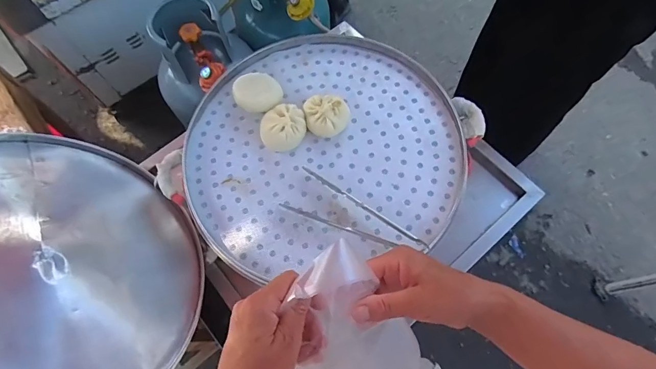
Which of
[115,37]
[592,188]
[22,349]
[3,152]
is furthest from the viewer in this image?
[592,188]

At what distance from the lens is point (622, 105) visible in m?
1.532

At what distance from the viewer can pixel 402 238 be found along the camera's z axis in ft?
1.917

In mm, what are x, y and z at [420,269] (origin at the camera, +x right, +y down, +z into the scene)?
(88, 81, 358)

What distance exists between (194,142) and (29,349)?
38.3 centimetres

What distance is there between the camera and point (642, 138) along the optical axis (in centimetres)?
150.5

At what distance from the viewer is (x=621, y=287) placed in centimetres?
130.3

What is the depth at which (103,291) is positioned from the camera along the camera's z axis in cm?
58.4

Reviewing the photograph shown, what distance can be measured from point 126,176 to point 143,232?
12.3cm

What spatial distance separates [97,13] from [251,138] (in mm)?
959

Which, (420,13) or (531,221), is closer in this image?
(531,221)

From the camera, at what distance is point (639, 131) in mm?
1513

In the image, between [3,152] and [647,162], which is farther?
[647,162]

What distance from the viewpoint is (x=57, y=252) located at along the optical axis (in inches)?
20.71

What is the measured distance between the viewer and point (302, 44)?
73.8 cm

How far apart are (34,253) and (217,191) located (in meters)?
0.259

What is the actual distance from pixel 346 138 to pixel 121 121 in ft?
4.335

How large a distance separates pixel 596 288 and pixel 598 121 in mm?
666

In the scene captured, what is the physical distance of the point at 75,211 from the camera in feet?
1.912

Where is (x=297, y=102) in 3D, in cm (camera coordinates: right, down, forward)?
(-5.6, -15.1, 69.7)

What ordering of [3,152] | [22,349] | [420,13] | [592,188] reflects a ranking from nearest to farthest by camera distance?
[22,349] → [3,152] → [592,188] → [420,13]

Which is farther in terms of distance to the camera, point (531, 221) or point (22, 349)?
point (531, 221)

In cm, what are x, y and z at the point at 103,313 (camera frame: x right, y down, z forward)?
(-35.4, 20.3, 59.7)
